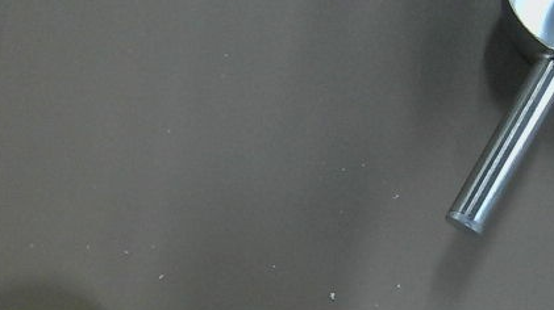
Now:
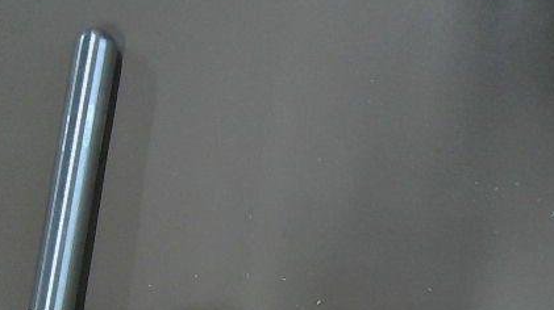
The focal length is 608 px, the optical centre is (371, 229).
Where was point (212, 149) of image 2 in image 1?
[56, 114]
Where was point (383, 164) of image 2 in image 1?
[234, 140]
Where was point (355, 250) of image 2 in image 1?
[202, 225]
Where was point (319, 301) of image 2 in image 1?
[162, 276]
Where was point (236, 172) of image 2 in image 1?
[81, 140]
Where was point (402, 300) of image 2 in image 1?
[246, 276]
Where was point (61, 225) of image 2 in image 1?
out of view
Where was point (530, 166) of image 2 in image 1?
[377, 149]
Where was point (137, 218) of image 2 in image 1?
out of view
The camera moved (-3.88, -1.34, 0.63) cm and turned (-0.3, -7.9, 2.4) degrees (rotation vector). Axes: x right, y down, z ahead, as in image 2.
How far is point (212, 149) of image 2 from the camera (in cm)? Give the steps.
In image 1: (56, 114)
Lens distortion: small
With the camera's turn undone = (56, 114) rotated by (0.3, 7.9, -2.4) degrees = (151, 128)
Shift in x = 151 - 212 = -61 px
Pixels from centre = 151 - 371 = -220 px
Depth = (focal length × move right - pixels from centre × move ahead) / shift = (608 × (-3.88) - (-220) × 0.63) / (-61) = (-2359.04 - (-138.6)) / (-61) = -2220.44 / (-61) = 36.4 cm
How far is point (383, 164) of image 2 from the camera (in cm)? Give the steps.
In image 1: (234, 140)
Lens distortion: small
With the camera's turn undone = (234, 140) rotated by (0.3, 7.9, -2.4) degrees = (316, 143)
Shift in x = 316 - 383 = -67 px
Pixels from centre = 316 - 371 = -55 px
Depth = (focal length × move right - pixels from centre × move ahead) / shift = (608 × (-3.88) - (-55) × 0.63) / (-67) = (-2359.04 - (-34.65)) / (-67) = -2324.39 / (-67) = 34.7 cm
